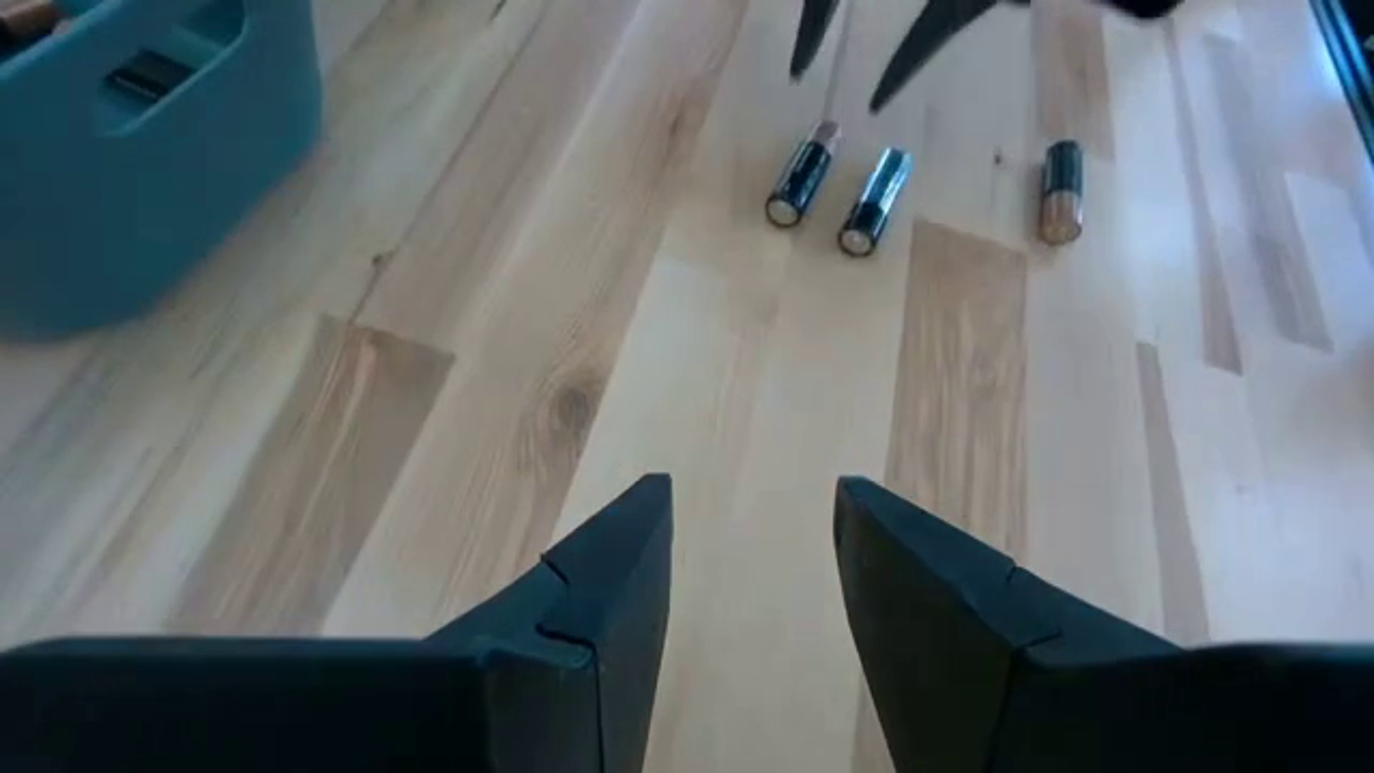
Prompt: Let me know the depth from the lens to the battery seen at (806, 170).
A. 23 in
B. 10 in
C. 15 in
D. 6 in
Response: B

